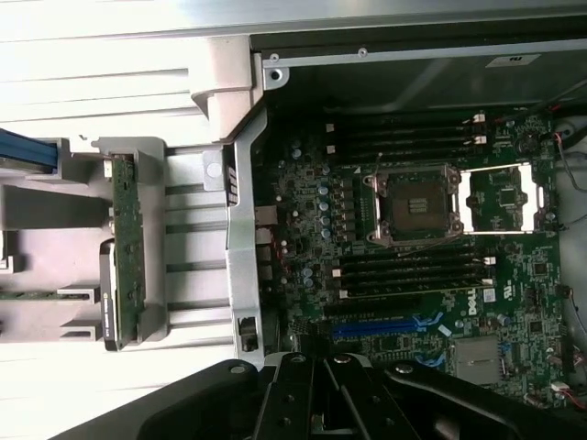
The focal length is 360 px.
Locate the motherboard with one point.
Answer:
(431, 276)

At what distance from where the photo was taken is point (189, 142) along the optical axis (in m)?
0.367

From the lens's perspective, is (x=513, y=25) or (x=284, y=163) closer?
(x=513, y=25)

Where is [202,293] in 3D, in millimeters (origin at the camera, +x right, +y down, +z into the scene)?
(-92, 71, 370)

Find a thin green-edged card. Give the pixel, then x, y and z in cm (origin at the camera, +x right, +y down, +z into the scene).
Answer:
(127, 248), at (-14.0, 2.1, 30.4)

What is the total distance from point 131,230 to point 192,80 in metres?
0.164

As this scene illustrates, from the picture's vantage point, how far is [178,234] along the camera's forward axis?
0.369 metres

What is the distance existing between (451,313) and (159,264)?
0.974 ft

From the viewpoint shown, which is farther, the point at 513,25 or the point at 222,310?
the point at 222,310

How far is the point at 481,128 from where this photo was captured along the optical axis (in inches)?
13.26

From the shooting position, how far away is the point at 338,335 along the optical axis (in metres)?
0.352

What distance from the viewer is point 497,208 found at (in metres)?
0.356

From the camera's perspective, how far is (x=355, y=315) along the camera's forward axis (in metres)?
0.353

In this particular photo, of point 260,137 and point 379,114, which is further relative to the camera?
point 379,114

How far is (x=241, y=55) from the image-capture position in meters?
0.198

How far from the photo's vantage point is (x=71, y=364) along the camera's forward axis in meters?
0.371

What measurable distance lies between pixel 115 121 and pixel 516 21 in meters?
0.349

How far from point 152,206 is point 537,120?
39.4 cm

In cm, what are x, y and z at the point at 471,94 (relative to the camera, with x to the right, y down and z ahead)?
(15.7, -11.4, 31.4)
